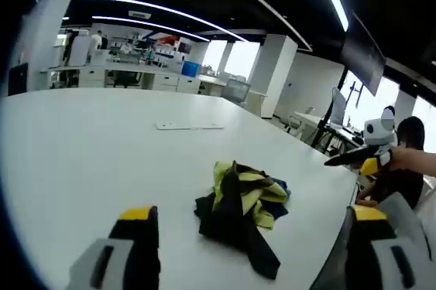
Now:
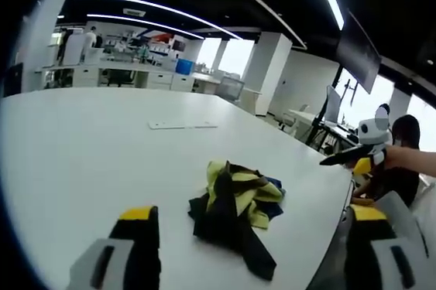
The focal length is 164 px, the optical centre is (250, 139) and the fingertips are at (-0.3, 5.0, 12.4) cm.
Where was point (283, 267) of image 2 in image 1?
[287, 266]
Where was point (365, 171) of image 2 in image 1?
[370, 172]
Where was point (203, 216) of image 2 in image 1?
[209, 215]
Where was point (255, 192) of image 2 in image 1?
[261, 192]
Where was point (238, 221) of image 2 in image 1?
[243, 220]
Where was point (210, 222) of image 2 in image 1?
[216, 220]
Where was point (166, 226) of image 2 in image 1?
[169, 225]
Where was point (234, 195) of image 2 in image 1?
[240, 194]
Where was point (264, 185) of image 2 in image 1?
[270, 185]
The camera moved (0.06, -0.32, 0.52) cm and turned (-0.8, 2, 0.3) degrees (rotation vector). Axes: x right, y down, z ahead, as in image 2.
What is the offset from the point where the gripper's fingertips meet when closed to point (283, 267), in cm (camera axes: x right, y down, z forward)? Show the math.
Same point in image 1: (287, 266)
Lens distortion: too large to triangulate
Depth ≈ 20.1 cm
Right of the camera ≈ 5.5 cm
Down from the camera ≈ 21.2 cm
Offset = (right, down, depth) − fingertips = (5.5, 21.2, 20.1) − (-0.3, 5.0, 12.4) = (5.8, 16.2, 7.7) cm
Between the fingers? no
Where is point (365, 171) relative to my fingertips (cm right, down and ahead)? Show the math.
Same point in image 1: (370, 172)
Lens distortion: too large to triangulate
Depth ≈ 24.1 cm
Right of the camera ≈ 21.0 cm
Down from the camera ≈ 5.9 cm
Offset = (right, down, depth) − fingertips = (21.0, 5.9, 24.1) − (-0.3, 5.0, 12.4) = (21.3, 0.9, 11.7) cm
Between the fingers? no
